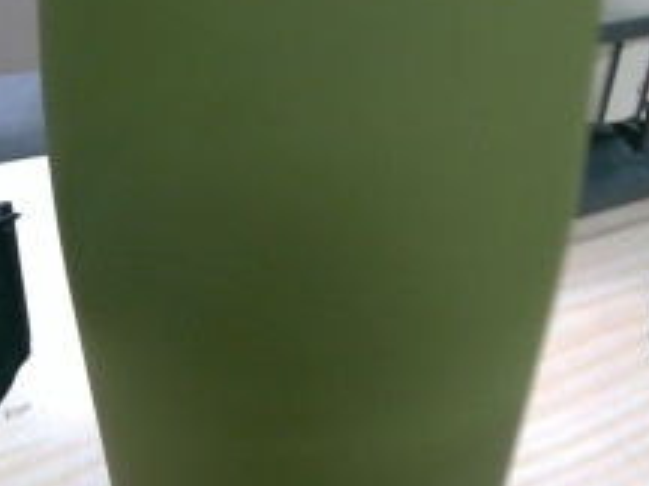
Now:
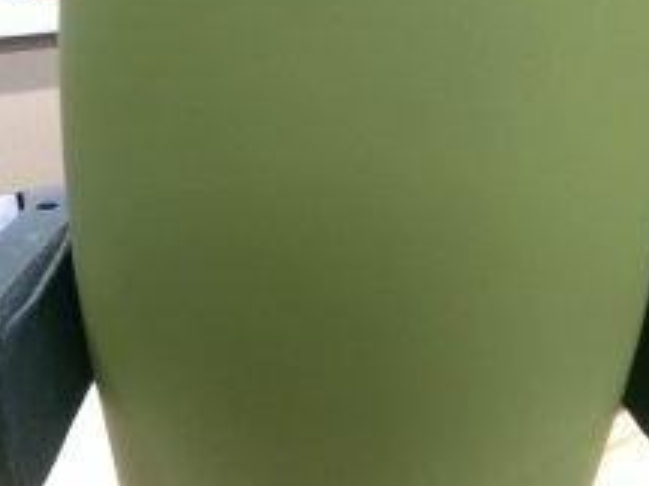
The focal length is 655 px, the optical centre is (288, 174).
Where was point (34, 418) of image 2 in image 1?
on the gripper
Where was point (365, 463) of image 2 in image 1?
out of view
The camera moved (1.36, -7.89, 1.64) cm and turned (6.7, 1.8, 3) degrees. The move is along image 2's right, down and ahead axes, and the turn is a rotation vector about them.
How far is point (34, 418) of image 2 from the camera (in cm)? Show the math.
Match in image 1: it moves with the camera, so can't triangulate
Depth ≈ 7.3 cm
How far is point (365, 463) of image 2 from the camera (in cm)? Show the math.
Match in image 1: out of view, so can't triangulate
Depth ≈ 6.0 cm
